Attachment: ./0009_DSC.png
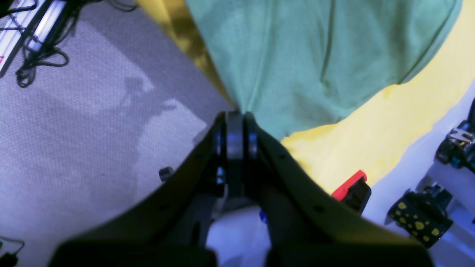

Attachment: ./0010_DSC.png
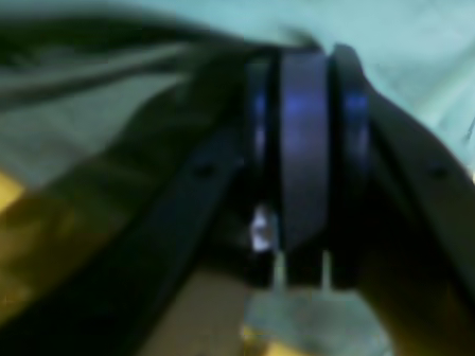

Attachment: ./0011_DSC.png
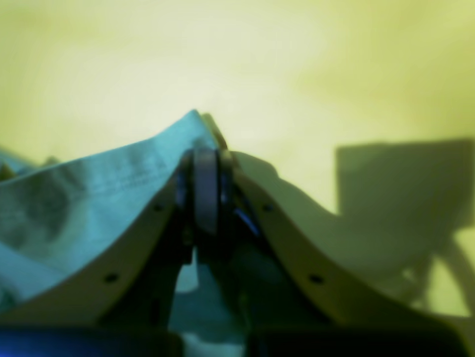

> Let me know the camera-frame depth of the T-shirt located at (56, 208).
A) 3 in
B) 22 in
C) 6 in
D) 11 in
C) 6 in
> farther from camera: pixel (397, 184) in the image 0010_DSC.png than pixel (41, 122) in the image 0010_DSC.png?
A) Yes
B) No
B) No
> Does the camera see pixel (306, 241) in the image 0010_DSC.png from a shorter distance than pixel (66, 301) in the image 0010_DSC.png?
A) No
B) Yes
A) No
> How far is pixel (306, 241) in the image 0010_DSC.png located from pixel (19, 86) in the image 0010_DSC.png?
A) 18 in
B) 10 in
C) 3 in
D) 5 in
C) 3 in
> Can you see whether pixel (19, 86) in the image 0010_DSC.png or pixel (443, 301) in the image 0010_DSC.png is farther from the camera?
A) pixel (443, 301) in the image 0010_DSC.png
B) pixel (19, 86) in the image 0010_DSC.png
B) pixel (19, 86) in the image 0010_DSC.png
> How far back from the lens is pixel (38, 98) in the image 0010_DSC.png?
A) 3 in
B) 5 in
B) 5 in
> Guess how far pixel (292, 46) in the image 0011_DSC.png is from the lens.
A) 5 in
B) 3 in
A) 5 in
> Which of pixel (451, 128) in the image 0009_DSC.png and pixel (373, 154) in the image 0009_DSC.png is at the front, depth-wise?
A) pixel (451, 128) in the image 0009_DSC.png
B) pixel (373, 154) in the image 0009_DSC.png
B) pixel (373, 154) in the image 0009_DSC.png
